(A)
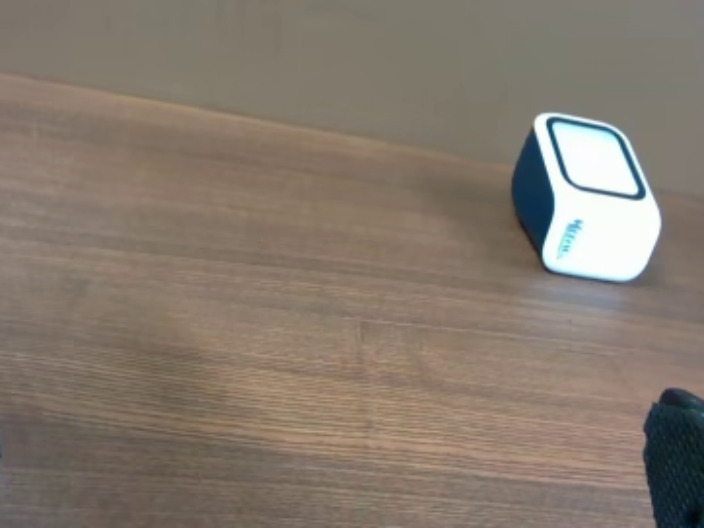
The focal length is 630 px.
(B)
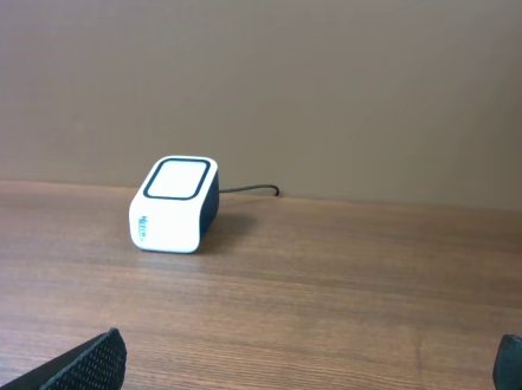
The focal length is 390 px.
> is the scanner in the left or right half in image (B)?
left
